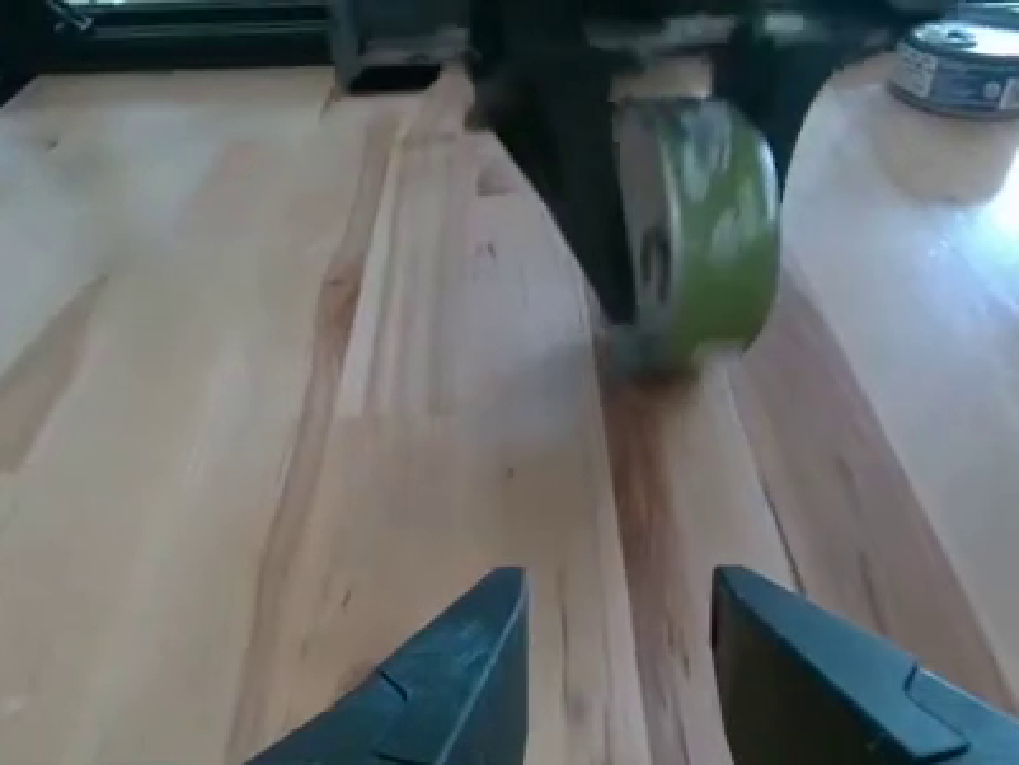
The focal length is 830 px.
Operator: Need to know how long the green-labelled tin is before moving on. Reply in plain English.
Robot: Approximately 2.8 in.
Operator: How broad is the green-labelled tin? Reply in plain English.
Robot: About 1.7 in.
